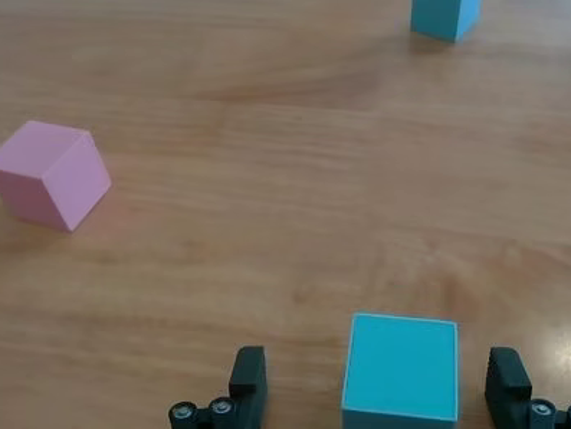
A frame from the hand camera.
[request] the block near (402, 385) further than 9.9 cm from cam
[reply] yes
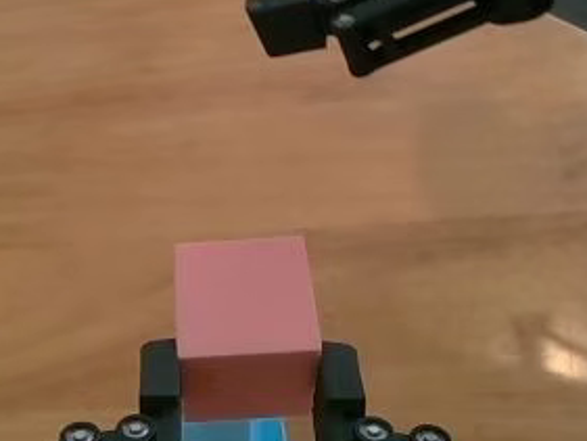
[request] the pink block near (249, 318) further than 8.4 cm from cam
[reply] yes
